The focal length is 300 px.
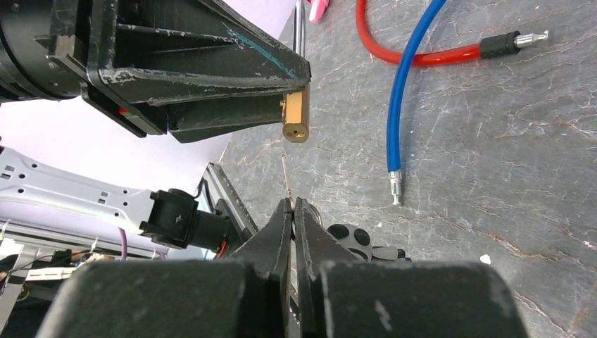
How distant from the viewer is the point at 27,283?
29.32 inches

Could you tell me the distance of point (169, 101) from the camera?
13.4 centimetres

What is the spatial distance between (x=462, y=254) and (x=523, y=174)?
7.0cm

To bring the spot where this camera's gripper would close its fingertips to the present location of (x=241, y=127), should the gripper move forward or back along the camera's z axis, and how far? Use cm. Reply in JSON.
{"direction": "forward", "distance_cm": 2.5}

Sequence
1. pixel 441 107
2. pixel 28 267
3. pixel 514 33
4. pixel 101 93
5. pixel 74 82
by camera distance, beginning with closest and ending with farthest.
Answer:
pixel 101 93
pixel 74 82
pixel 514 33
pixel 441 107
pixel 28 267

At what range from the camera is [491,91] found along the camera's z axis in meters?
0.248

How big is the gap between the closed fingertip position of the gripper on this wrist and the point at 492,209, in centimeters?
15.7

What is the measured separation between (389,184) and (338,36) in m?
0.294

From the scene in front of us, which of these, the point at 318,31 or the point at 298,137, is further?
the point at 318,31

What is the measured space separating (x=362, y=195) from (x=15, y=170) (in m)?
0.424

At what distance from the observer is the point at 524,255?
19.2 cm

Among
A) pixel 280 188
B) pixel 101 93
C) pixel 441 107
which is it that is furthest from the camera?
pixel 280 188

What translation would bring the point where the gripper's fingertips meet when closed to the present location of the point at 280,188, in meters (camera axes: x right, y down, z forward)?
(-0.024, 0.011, 0.321)

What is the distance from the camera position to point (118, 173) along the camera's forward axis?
73.5cm

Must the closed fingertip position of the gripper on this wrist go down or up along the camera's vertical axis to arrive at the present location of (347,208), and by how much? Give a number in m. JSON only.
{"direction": "down", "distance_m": 0.025}

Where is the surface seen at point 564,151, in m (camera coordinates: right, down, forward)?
(0.172, -0.012, 0.194)

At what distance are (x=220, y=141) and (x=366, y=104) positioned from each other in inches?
21.07

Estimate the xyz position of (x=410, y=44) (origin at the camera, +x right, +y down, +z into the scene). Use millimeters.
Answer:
(117, -129, 311)

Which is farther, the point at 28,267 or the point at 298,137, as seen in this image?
the point at 28,267

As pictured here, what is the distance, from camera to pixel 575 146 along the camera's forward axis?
19.0 cm

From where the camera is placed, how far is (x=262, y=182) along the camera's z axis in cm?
52.7

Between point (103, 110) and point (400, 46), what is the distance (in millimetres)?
327

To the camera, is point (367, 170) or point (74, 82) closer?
point (74, 82)

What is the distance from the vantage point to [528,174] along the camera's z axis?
0.206m

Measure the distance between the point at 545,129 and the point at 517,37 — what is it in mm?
79

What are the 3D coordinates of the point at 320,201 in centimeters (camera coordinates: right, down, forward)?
(2.9, 3.8, 38.0)

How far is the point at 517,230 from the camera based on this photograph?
0.199 meters
